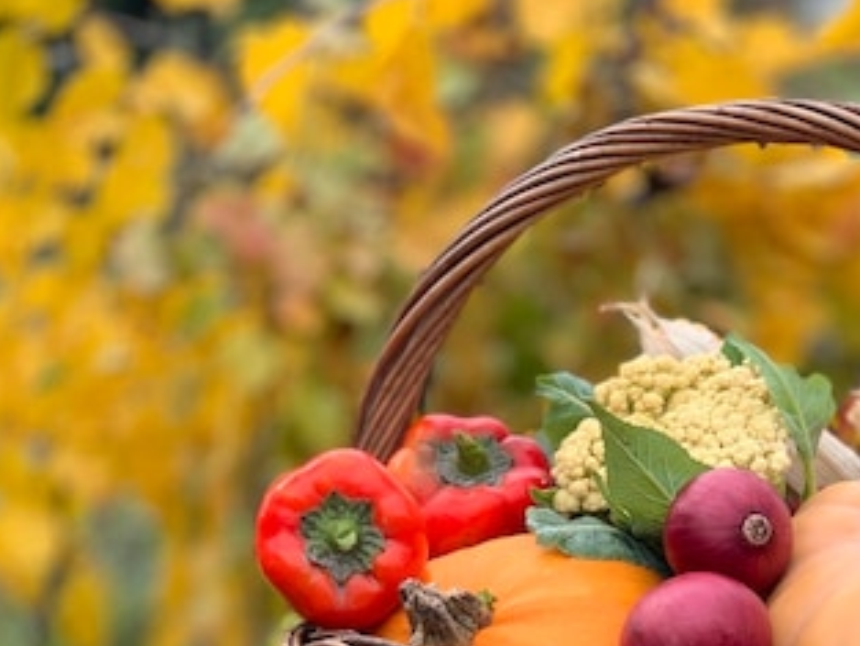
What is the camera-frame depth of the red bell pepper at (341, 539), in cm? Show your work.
Edge pixels: (343, 447), (343, 630)
Real size parallel to the image plane ≈ 7.3 cm
Apparent size = 630 − 447 = 183 px
Focal length ≈ 5380 px
Depth = focal length × real size / apparent size = 5380 × 7.3 / 183 = 214.6 cm
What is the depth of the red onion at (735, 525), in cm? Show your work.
Edge pixels: (662, 532), (792, 532)
Real size parallel to the image plane ≈ 5.1 cm
Apparent size = 792 − 662 = 130 px
Depth = focal length × real size / apparent size = 5380 × 5.1 / 130 = 211.1 cm
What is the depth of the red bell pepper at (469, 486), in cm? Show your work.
Edge pixels: (387, 465), (550, 466)
Real size parallel to the image plane ≈ 6.7 cm
Apparent size = √((550 − 387)² + (466 − 465)²) = 163 px
Depth = focal length × real size / apparent size = 5380 × 6.7 / 163 = 221.1 cm
